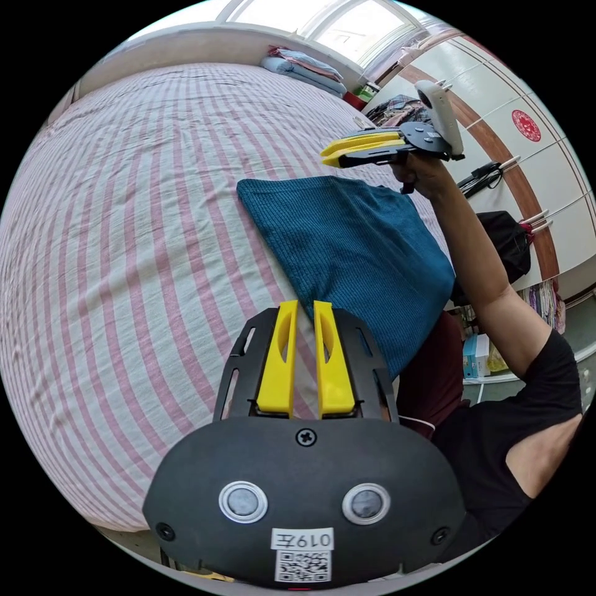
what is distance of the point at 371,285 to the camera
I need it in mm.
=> 348
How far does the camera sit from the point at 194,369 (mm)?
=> 187
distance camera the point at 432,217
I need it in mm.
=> 797
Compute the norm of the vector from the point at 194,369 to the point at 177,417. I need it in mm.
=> 69
